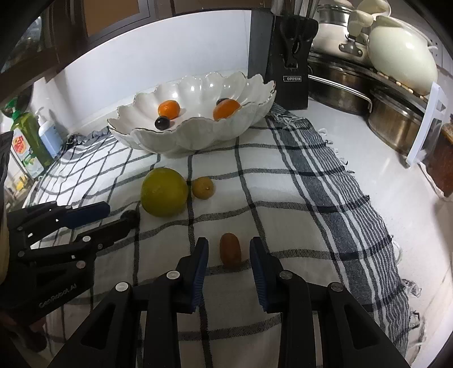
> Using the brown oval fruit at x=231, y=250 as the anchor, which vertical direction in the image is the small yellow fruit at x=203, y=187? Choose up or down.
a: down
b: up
b
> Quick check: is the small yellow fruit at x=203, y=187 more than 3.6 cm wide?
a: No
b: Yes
a
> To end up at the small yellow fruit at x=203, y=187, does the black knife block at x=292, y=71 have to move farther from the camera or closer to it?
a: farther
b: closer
b
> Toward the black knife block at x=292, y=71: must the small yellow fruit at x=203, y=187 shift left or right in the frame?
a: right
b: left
a
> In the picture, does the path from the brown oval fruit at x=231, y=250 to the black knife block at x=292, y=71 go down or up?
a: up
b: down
a
